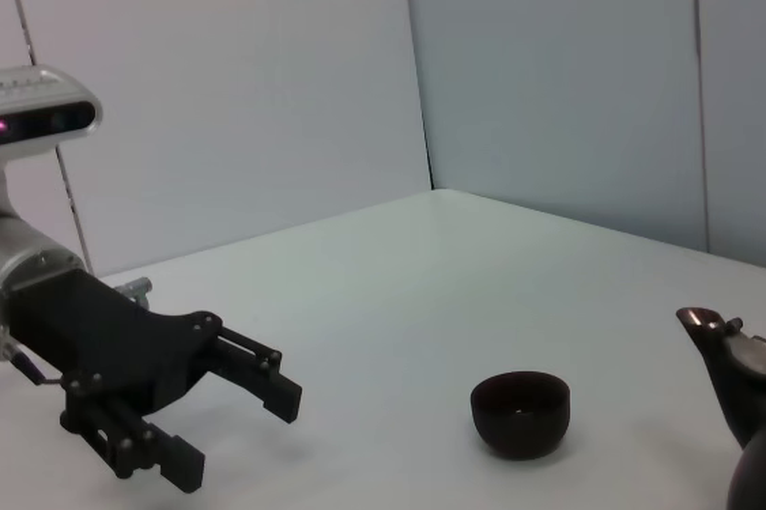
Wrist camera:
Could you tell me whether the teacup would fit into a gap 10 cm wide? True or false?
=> true
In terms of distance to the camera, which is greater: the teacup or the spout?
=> the teacup
